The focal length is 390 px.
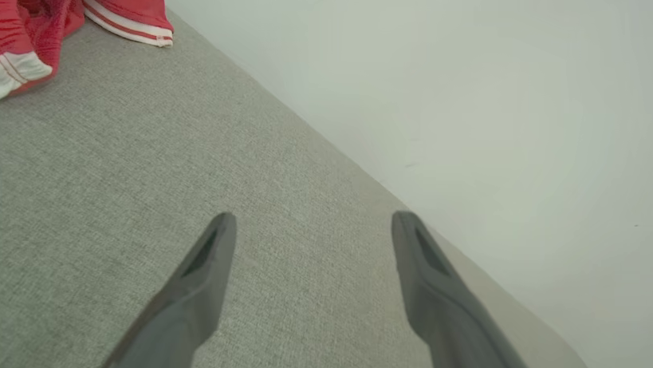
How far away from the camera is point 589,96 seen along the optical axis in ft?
1.997

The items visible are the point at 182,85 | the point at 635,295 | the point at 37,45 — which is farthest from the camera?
the point at 635,295

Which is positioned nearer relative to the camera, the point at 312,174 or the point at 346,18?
the point at 312,174

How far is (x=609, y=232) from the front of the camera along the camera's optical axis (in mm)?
730

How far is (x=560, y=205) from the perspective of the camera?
70.5 centimetres

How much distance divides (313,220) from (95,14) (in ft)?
0.730

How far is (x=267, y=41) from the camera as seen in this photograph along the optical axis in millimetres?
578

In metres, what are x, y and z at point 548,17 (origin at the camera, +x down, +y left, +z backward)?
(-0.231, -0.308, -0.557)

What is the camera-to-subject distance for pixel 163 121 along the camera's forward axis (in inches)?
10.46

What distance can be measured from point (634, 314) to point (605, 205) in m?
0.325

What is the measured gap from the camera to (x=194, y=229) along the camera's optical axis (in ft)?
0.730

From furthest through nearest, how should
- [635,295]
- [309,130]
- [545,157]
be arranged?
[635,295]
[545,157]
[309,130]

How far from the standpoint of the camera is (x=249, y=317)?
0.209m

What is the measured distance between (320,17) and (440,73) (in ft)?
0.643

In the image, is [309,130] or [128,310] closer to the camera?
[128,310]

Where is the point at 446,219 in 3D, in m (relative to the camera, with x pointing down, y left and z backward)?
(0.067, -0.222, -0.724)

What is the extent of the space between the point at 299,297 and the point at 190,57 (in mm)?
249

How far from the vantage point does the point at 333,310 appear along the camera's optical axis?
0.259 metres

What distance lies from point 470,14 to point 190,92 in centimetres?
42.4

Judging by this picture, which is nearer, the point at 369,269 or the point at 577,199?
the point at 369,269

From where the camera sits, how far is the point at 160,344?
0.065 m

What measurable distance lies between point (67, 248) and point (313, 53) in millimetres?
485

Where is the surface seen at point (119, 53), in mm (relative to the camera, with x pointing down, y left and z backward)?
(-97, 154, -284)
